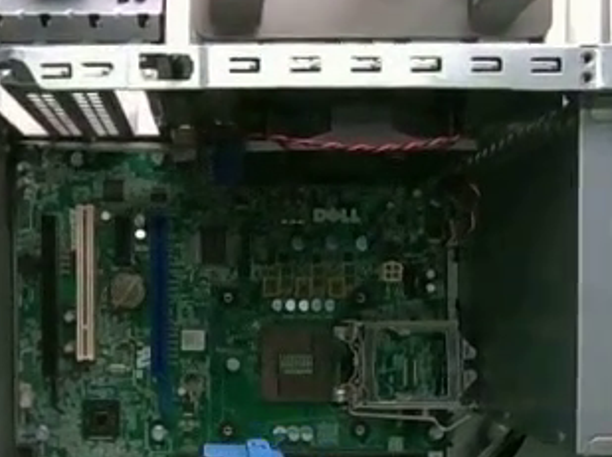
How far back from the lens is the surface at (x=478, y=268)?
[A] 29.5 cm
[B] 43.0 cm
B
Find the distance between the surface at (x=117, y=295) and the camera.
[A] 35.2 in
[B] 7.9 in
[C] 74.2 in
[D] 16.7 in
D
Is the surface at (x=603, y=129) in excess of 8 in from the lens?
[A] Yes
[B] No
A
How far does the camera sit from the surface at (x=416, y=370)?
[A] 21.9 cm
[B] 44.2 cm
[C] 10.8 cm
B
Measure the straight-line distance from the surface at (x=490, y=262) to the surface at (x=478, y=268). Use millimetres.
18 mm
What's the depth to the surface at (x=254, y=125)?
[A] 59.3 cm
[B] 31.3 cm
B
